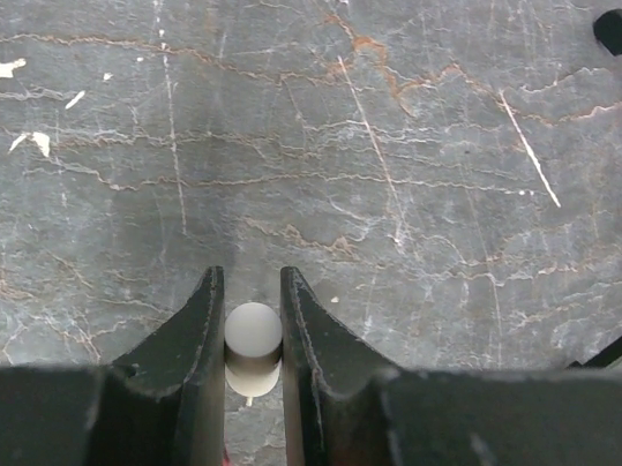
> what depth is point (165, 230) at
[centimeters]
Somewhere near 16.9 cm.
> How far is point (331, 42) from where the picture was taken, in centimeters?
Roughly 19.8 cm.
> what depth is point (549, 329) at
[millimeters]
That's 267 mm.
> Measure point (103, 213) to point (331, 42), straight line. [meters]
Looks like 0.111 m.
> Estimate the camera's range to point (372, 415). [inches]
The camera is 1.6 in from point (372, 415).
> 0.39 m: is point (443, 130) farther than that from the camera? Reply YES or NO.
NO.
